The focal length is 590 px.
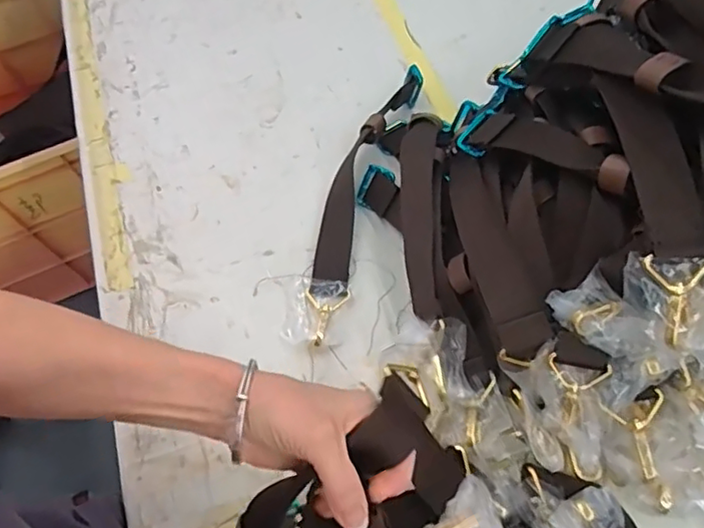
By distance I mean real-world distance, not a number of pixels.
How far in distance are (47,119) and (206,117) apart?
33.04 inches

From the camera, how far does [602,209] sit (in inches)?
15.70

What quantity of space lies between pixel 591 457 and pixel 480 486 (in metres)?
0.108

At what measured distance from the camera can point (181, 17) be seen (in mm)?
751

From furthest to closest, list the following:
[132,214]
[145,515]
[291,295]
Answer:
[132,214] > [291,295] > [145,515]

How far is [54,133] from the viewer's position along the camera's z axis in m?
1.274

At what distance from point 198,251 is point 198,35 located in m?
0.314

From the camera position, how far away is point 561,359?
41.5 centimetres

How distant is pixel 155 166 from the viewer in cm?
63.5

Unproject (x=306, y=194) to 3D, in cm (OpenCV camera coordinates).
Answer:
(-4.7, -7.2, 60.9)

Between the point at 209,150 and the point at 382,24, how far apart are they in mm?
270

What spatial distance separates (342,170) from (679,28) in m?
0.316

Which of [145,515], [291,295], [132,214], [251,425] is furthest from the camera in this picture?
[132,214]

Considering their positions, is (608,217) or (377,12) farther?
(377,12)

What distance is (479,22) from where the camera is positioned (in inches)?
28.37

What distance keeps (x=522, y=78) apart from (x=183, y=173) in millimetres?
360

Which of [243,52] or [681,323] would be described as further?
[243,52]

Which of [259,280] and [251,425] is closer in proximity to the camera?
[251,425]

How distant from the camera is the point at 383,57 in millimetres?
695

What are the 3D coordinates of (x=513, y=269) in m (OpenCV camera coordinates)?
(0.122, 0.004, 0.445)

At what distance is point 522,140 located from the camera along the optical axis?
0.443 m

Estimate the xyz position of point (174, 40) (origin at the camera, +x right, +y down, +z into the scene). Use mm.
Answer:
(-224, -282, 729)

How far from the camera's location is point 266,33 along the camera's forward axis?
0.729 m
